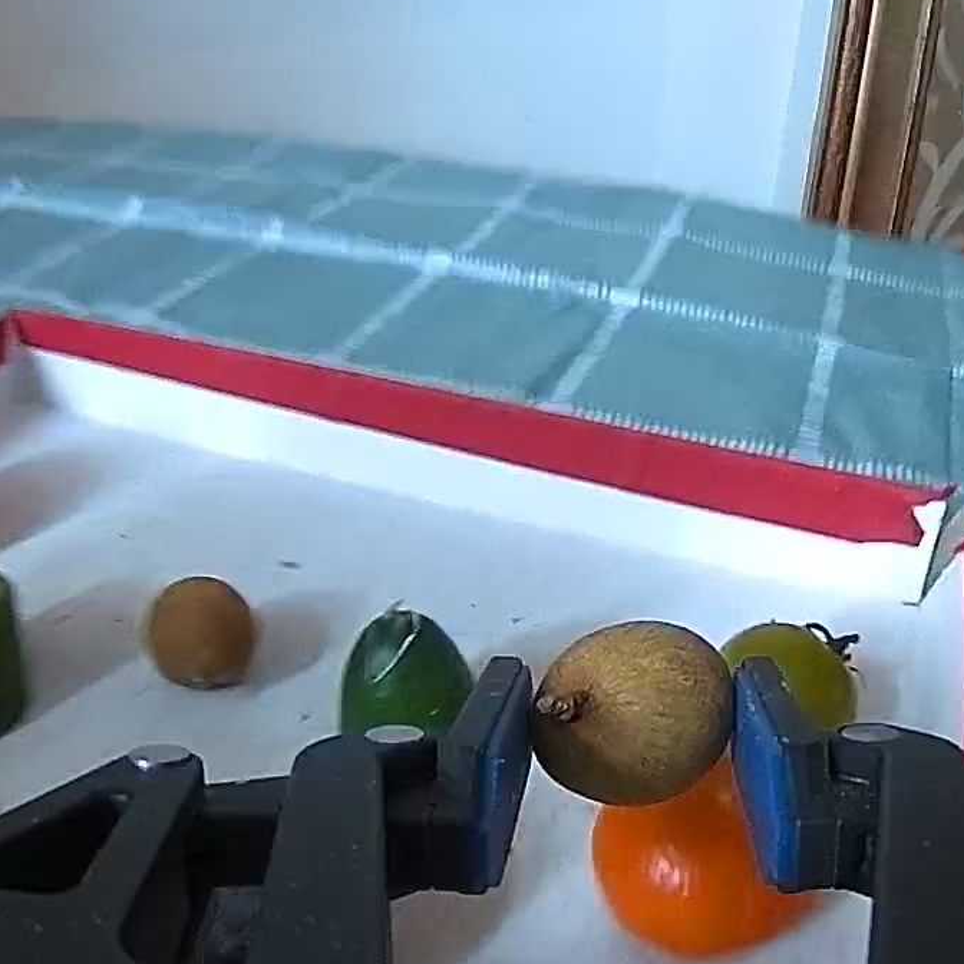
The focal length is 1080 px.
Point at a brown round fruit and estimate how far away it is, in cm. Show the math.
Position in the image: (636, 705)
Opposite edges: (631, 623), (631, 805)
Size in the image = 805 - 623 = 182 px
True size ~ 2.3 cm
Distance = focal length * true size / size in the image = 1080 * 2.3 / 182 = 13.6 cm
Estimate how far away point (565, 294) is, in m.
0.470
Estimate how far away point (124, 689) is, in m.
0.229
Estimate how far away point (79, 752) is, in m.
0.209
